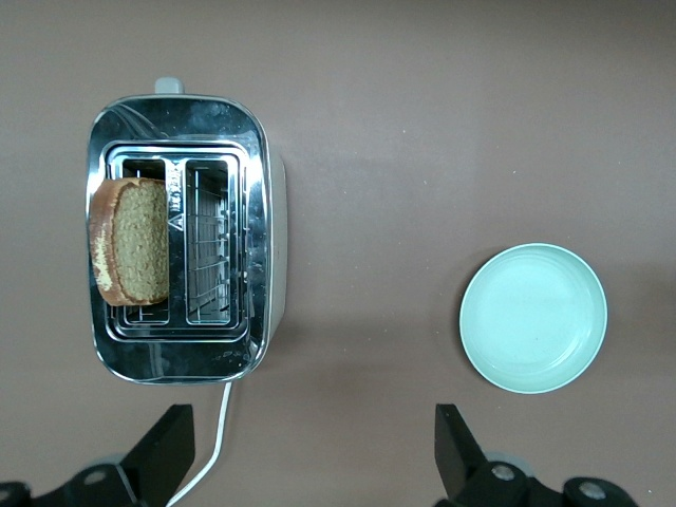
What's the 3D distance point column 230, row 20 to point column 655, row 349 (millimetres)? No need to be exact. 719 mm
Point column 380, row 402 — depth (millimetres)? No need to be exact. 550 mm
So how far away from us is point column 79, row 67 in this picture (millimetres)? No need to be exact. 504 mm
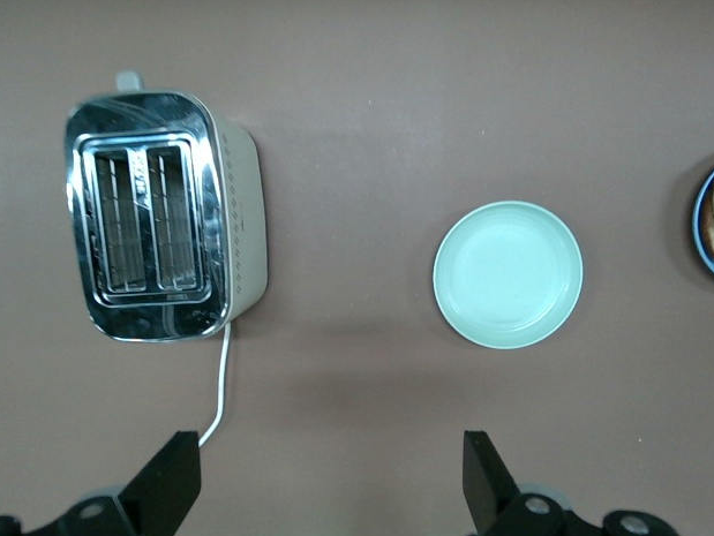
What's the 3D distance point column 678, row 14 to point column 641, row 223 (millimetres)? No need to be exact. 267 mm
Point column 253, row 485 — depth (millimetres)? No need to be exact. 666 mm
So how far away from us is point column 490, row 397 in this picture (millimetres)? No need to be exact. 636 mm
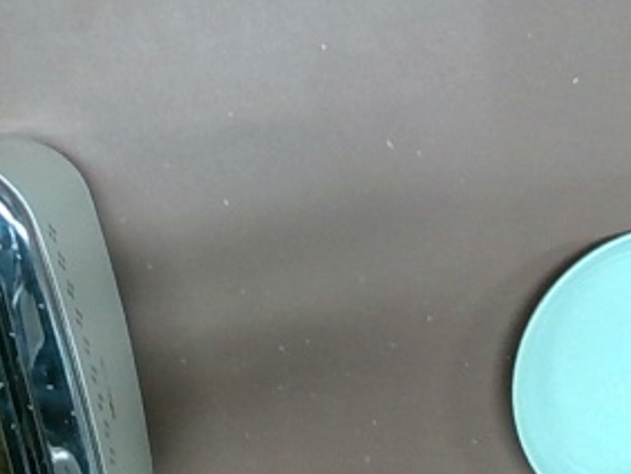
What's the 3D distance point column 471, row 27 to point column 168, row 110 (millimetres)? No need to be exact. 189 mm
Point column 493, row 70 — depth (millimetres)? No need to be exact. 535 mm
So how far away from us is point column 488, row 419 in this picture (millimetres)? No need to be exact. 567 mm
